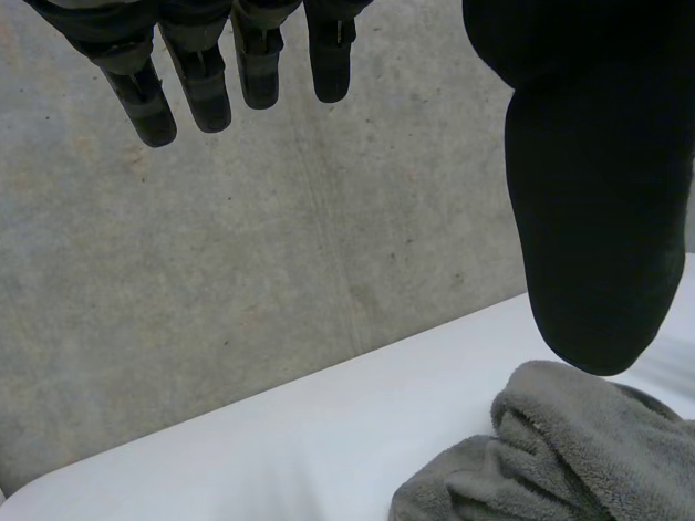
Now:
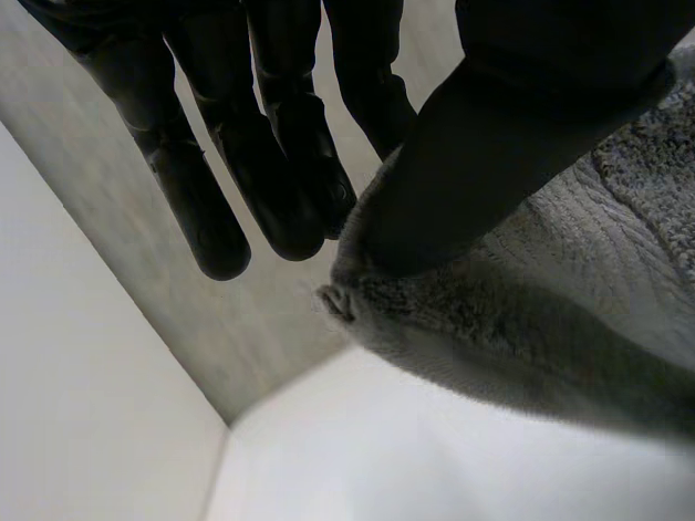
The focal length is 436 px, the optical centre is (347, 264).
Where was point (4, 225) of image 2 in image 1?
out of view
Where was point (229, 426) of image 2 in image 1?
[5, 496]
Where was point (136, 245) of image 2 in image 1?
out of view
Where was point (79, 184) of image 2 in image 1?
out of view
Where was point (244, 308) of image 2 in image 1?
[67, 359]
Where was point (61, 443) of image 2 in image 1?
out of view
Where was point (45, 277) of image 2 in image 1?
out of view
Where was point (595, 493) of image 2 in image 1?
out of view
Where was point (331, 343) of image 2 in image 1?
[160, 415]
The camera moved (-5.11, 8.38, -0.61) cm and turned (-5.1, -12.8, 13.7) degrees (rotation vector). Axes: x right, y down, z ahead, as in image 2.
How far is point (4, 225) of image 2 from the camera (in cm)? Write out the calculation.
In image 1: out of view, so can't triangulate
Depth ≈ 53.7 cm
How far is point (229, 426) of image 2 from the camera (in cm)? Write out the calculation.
In image 1: (5, 496)
Lens distortion: small
Without the rotation = (5, 496) rotated by (5.1, 12.8, -13.7) degrees = (198, 477)
Disparity in y = 477 − 426 = 51 px
Pixels from centre = 477 − 264 = 213 px
Depth = (focal length × move down − pixels from centre × move ahead) / disparity = (436 × 8.38 − 213 × (-0.61)) / 51 = (3653.68 − (-129.93)) / 51 = 3783.61 / 51 = 74.2 cm
